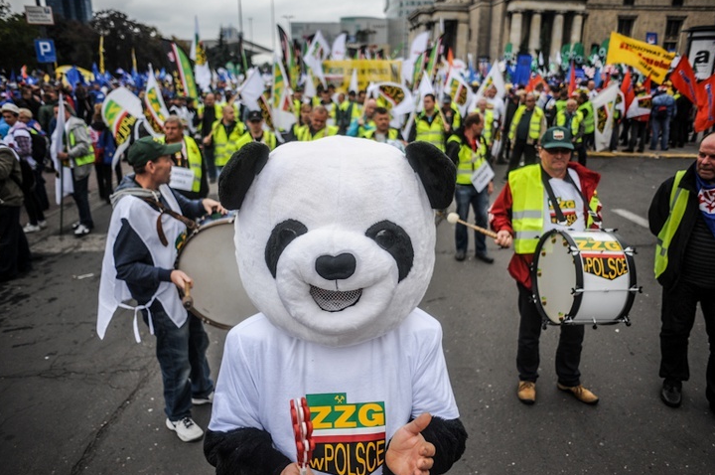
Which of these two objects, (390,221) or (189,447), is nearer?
(390,221)

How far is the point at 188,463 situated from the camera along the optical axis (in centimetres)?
305

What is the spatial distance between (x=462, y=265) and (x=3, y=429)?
16.5 ft

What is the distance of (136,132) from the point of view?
7183 millimetres

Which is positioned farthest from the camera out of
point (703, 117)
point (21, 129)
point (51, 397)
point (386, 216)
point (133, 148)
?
point (21, 129)

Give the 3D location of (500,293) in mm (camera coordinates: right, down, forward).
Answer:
(1654, 651, 5460)

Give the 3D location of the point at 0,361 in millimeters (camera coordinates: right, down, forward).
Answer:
(-3294, 1140, 4304)

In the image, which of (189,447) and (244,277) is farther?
(189,447)

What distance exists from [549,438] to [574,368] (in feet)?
2.06

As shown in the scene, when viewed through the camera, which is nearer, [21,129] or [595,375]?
[595,375]

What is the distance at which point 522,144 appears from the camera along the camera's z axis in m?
10.2

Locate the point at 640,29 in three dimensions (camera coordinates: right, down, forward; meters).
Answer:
(33.36, -24.58, 55.47)

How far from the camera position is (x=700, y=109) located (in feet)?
20.5

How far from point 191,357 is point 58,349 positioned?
194 centimetres

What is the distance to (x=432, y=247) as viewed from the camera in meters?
1.52

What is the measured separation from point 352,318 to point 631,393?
331 centimetres

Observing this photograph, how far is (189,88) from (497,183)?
22.9ft

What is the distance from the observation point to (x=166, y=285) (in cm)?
289

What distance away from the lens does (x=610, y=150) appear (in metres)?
14.0

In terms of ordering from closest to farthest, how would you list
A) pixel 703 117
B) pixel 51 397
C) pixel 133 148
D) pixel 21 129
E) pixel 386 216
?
pixel 386 216
pixel 133 148
pixel 51 397
pixel 703 117
pixel 21 129

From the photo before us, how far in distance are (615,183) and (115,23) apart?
4791 cm

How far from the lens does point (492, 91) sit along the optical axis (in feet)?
39.1

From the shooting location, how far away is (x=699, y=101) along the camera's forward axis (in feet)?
21.0
